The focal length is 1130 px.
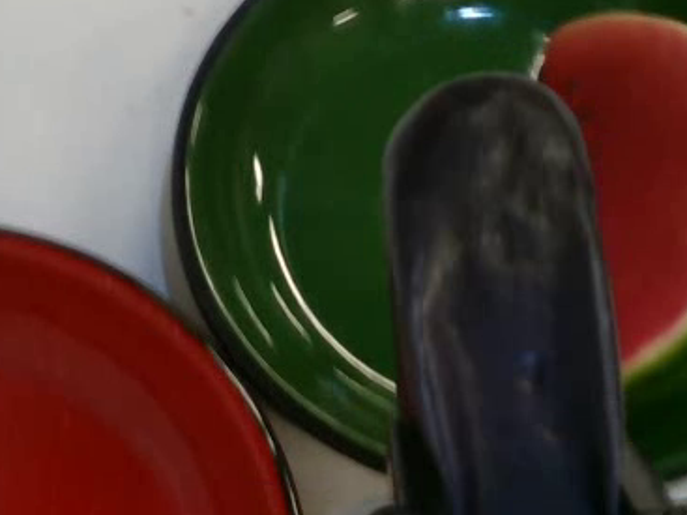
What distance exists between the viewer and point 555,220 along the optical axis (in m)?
0.169

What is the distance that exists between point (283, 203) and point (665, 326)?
0.135m

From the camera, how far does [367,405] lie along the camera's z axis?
350 mm

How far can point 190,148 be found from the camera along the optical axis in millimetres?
372

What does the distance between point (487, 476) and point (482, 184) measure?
0.044 metres

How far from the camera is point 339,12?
1.361ft

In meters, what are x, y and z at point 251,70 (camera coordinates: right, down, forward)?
(-0.032, -0.066, 0.397)

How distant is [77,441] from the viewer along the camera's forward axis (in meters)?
0.353

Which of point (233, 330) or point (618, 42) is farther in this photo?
point (618, 42)

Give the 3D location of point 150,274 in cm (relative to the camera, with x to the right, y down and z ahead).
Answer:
(-6.6, 0.6, 38.5)

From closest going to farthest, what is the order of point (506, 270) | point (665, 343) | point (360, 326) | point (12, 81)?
point (506, 270)
point (665, 343)
point (360, 326)
point (12, 81)

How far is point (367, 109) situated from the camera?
40.9cm

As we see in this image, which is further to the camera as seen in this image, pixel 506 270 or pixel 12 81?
pixel 12 81

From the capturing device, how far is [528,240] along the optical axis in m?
0.167

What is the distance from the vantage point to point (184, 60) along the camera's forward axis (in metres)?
0.422

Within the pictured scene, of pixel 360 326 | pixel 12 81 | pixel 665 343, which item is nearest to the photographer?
pixel 665 343

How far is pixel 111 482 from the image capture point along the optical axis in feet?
1.138

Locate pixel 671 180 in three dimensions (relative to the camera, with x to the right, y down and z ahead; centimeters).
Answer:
(9.9, -2.3, 34.8)

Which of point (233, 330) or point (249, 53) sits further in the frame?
point (249, 53)

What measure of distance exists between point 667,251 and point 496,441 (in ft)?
0.643

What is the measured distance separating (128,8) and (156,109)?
0.047m

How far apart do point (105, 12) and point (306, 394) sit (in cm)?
18.0

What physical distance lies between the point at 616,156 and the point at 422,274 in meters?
0.217
